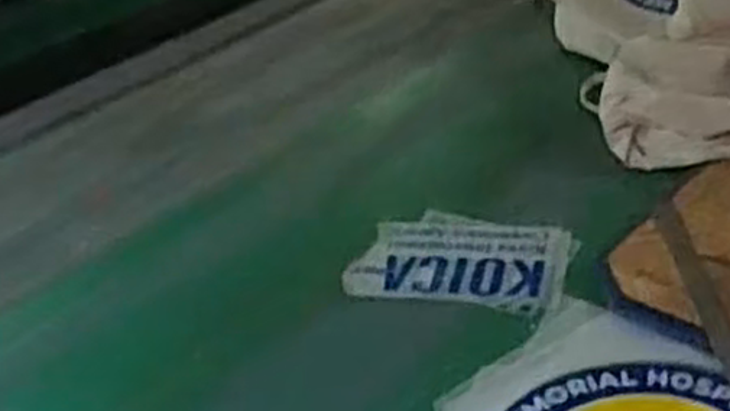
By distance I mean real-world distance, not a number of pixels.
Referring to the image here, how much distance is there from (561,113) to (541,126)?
0.125 ft

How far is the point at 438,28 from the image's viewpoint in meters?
1.763

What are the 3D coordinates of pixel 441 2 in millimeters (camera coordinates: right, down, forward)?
(130, -340, 1822)

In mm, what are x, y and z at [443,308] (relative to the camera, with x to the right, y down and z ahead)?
(79, 104, 1076)

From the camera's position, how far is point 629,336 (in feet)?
3.256

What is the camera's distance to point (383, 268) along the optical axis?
45.64 inches

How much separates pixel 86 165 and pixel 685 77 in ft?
2.755

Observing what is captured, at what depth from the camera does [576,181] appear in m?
1.293

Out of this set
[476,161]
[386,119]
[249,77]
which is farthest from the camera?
[249,77]

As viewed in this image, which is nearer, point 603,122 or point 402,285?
point 402,285

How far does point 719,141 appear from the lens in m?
1.217

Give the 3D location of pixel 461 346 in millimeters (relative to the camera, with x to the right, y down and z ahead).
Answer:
(93, 135, 1019)

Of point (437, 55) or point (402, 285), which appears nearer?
point (402, 285)

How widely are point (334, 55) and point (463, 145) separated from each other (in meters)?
0.394

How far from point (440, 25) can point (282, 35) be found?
278mm

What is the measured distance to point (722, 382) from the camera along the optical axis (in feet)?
3.025

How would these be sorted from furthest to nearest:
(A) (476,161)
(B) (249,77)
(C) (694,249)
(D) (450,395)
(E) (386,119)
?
(B) (249,77), (E) (386,119), (A) (476,161), (C) (694,249), (D) (450,395)

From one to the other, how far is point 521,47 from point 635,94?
0.390 meters

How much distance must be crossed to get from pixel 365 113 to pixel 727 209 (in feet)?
2.135

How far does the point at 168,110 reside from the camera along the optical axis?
1689mm

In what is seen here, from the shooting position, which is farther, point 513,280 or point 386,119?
point 386,119

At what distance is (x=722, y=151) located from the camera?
1.213 m

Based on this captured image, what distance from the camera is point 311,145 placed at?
1563 mm
